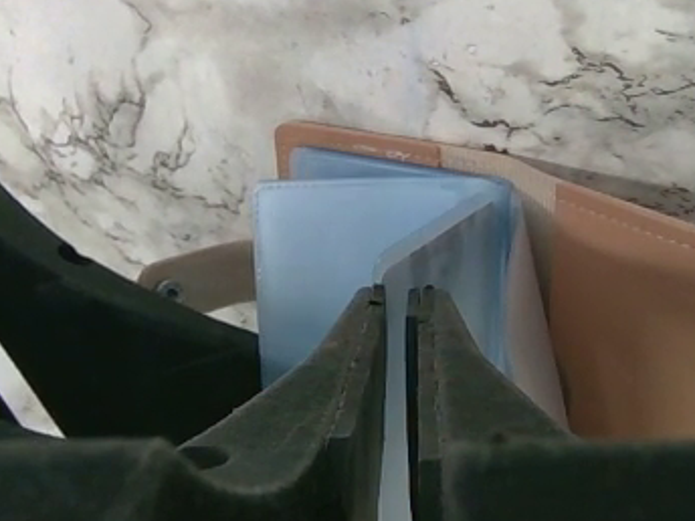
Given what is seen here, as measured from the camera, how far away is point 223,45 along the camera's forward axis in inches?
9.84

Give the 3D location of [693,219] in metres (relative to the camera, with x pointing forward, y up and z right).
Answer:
(0.166, 0.009, 0.076)

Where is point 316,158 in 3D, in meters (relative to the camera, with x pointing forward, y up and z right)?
(0.235, 0.030, -0.009)

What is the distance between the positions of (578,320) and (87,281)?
123 mm

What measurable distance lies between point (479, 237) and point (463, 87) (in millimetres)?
38

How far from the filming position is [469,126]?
198 mm

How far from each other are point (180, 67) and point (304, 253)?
8.7 centimetres

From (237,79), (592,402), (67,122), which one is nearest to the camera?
(592,402)

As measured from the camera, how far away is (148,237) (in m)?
0.314

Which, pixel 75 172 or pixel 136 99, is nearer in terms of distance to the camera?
pixel 136 99

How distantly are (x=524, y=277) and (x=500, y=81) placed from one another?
0.158ft

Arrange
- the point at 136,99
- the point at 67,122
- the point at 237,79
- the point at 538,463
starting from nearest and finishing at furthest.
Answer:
the point at 538,463 < the point at 237,79 < the point at 136,99 < the point at 67,122

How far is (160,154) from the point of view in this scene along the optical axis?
291 millimetres

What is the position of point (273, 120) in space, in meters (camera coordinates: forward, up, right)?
(0.245, 0.043, -0.022)

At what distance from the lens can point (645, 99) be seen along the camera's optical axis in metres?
0.165

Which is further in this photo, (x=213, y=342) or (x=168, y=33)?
(x=168, y=33)

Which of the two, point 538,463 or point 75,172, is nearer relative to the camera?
point 538,463

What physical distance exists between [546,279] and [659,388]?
3.8 cm

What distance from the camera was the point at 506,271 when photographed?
193mm

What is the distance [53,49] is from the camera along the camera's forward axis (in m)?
0.317

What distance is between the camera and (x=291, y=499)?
67 mm

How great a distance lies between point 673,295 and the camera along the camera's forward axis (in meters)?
0.159

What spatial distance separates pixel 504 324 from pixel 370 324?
76 mm
